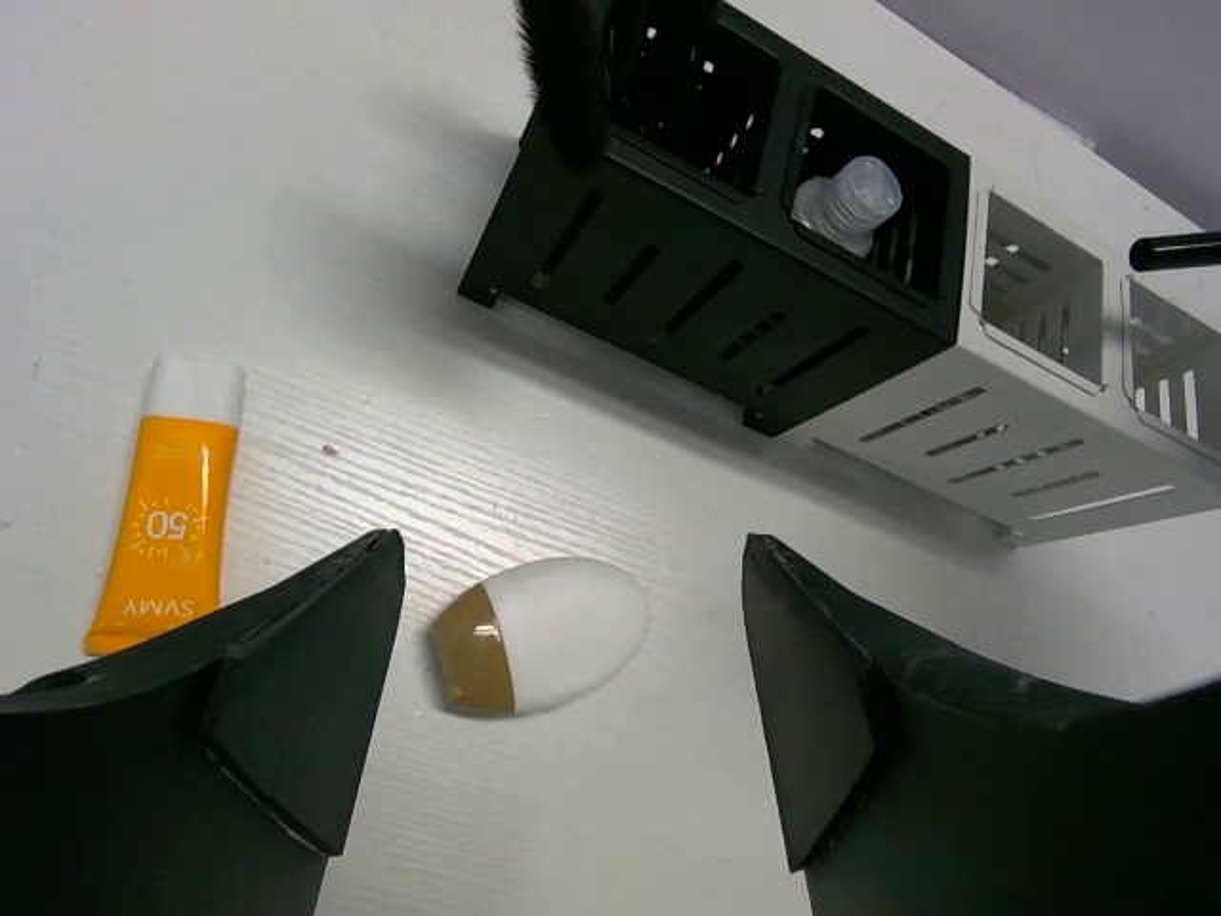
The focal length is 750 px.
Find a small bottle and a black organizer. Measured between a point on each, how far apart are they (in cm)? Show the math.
Small bottle: pixel (842, 208), depth ≈ 29.7 cm
Black organizer: pixel (672, 252), depth ≈ 29.7 cm
Gap in the image plane ≈ 7.0 cm
Depth gap = 29.7 - 29.7 = 0.0 cm
Straight-line distance = sqrt(gap in the image plane^2 + depth gap^2) = sqrt(7.0^2 + 0.0^2) = 7.0 cm
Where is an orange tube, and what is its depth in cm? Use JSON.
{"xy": [163, 581], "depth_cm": 27.7}
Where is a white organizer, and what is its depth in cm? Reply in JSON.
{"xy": [1065, 420], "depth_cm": 33.5}
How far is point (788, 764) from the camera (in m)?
0.113
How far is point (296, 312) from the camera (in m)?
0.338
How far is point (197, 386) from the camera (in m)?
0.300
